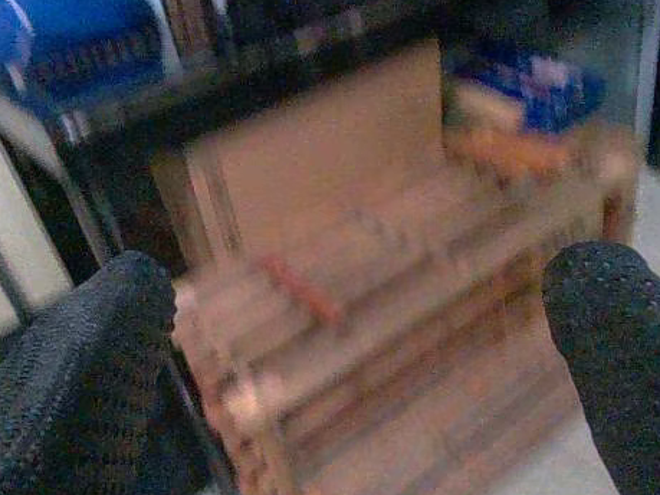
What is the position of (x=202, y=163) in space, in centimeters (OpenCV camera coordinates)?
(-15.4, -10.1, 69.9)

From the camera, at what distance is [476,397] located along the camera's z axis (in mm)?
944

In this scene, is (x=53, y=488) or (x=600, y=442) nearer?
(x=53, y=488)

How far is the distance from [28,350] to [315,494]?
781 millimetres

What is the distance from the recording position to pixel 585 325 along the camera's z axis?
90 millimetres

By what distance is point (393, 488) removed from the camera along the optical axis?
841 millimetres

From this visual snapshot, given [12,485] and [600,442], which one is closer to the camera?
[12,485]

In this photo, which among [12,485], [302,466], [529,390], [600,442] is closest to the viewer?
[12,485]

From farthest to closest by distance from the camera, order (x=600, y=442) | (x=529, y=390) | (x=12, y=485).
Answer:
(x=529, y=390) → (x=600, y=442) → (x=12, y=485)

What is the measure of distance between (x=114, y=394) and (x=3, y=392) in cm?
1.4

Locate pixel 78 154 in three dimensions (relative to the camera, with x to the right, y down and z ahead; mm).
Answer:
(-258, -95, 588)

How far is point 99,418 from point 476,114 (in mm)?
960

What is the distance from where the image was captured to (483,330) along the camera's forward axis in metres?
0.807

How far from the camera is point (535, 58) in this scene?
1052 millimetres

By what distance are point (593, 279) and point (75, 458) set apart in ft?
0.249

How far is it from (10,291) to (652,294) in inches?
52.61

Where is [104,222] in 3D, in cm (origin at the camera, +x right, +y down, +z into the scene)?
(-25.0, -2.8, 63.9)

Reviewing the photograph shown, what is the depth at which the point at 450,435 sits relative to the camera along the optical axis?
0.897m

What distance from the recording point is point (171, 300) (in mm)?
102

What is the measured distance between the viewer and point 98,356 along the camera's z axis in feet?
0.232

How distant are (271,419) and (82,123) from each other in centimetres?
35.9

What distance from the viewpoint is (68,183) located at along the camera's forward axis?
0.613 meters

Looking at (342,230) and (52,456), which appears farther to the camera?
(342,230)
